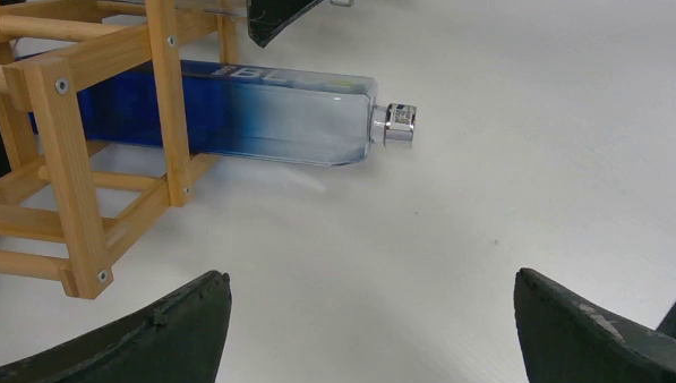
Prompt: closer one? the surface at <595, 345> / the surface at <245, 33>
Response: The surface at <595, 345>.

Prompt: How far into the scene is the surface at <400, 133>, counting from the camera in centimetres?
Response: Roughly 36.4 centimetres.

Prompt: Checking: how far is the surface at <330, 362> from my camera right now in centimetres?
Response: Roughly 39.3 centimetres.

Prompt: Does the surface at <383, 311> or the surface at <514, 51> sit farther from the camera?
Response: The surface at <514, 51>.

Prompt: Estimate the camera's range to the surface at <396, 263>. [centimetres]
Response: Roughly 41.4 centimetres.

Prompt: how far away is the surface at <383, 311> from the surface at <514, 51>
[centimetres]
Response: Roughly 27.9 centimetres.

